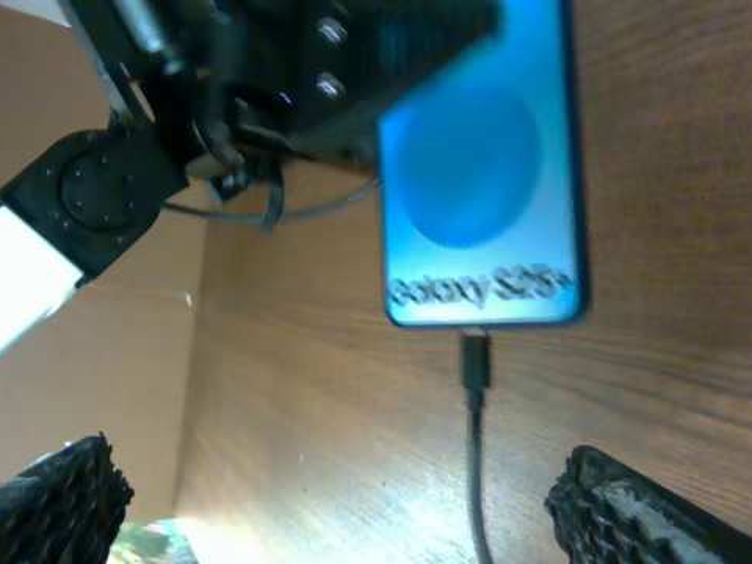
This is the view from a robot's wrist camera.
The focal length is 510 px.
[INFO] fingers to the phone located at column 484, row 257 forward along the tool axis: 84 millimetres
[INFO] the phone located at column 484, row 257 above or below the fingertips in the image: above
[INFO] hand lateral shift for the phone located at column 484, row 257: 46 millimetres to the right
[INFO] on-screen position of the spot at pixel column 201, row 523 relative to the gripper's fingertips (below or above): below
